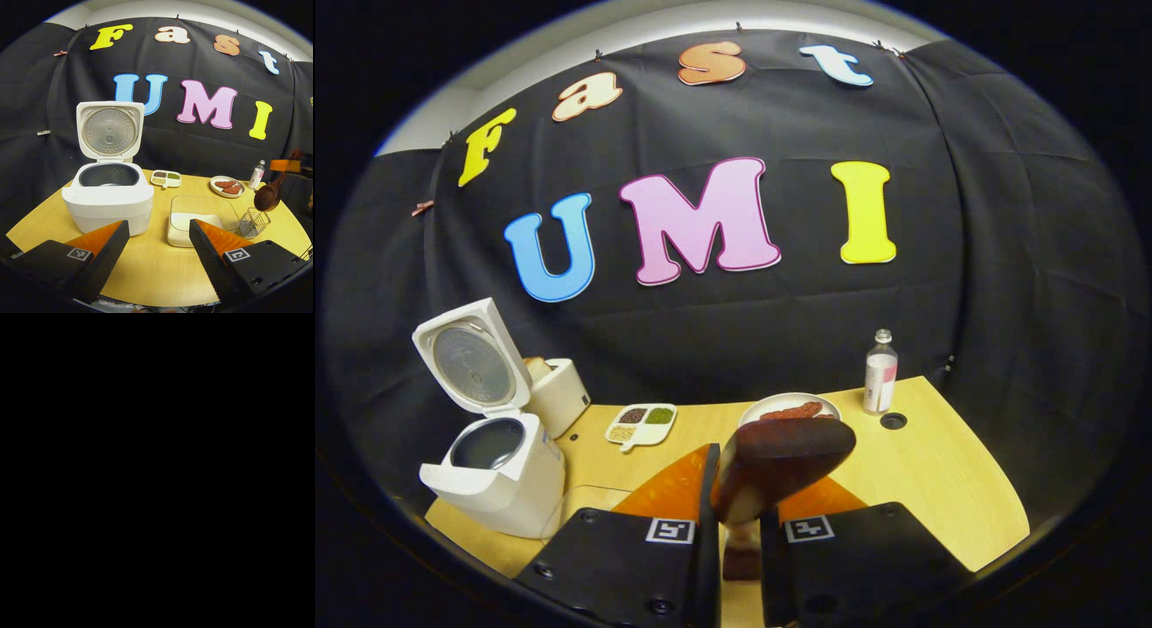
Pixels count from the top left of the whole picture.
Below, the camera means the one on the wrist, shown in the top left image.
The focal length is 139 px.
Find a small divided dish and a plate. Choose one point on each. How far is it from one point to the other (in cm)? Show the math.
Small divided dish: pixel (165, 178), depth: about 71.5 cm
Plate: pixel (226, 187), depth: about 65.5 cm
Gap across the image: about 32.6 cm
Depth gap = 71.5 - 65.5 = 6.0 cm
Distance = sqrt(gap across the image^2 + depth gap^2) = sqrt(32.6^2 + 6.0^2) = 33.1 cm
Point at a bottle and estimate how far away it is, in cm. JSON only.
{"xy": [257, 173], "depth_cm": 61.6}
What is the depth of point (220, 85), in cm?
65.0
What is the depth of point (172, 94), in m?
0.721
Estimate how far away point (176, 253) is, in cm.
30.0
